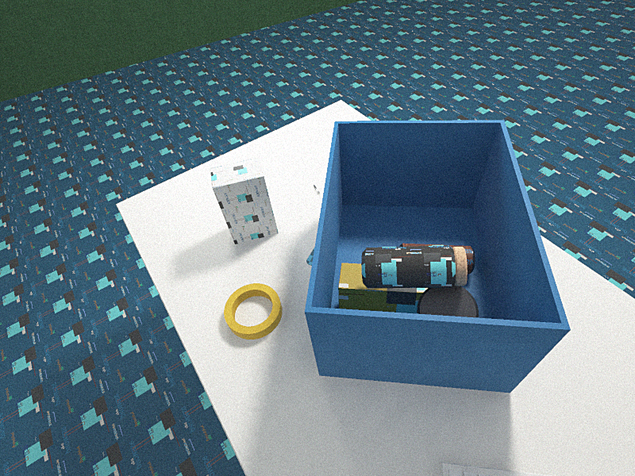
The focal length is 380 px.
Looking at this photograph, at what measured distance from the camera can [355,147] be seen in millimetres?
747

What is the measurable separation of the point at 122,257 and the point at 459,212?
55.88 inches

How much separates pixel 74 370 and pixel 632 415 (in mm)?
1541

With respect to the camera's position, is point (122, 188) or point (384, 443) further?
point (122, 188)

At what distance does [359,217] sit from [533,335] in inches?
18.17

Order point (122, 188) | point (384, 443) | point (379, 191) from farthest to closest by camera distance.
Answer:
point (122, 188)
point (379, 191)
point (384, 443)

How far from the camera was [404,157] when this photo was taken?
0.75 meters

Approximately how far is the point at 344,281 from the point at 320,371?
0.15 meters

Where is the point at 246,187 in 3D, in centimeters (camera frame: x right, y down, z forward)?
(-13.4, -9.5, 72.1)

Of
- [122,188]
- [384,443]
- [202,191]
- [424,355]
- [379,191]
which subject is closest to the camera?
[424,355]

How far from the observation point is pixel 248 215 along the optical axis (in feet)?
2.55

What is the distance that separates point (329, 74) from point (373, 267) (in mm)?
2238

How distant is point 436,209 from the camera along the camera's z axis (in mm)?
841

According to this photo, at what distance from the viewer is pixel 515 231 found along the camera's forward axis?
578 mm

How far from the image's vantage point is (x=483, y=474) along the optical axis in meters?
0.51

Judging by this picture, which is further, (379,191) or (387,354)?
(379,191)

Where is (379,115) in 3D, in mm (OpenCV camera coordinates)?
(352, -692, 2153)

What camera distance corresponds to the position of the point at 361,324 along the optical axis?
474 mm

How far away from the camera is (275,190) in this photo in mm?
931

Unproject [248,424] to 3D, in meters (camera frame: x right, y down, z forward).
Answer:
(-0.109, 0.291, 0.596)

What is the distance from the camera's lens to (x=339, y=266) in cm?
76.7

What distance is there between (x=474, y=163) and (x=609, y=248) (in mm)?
1108
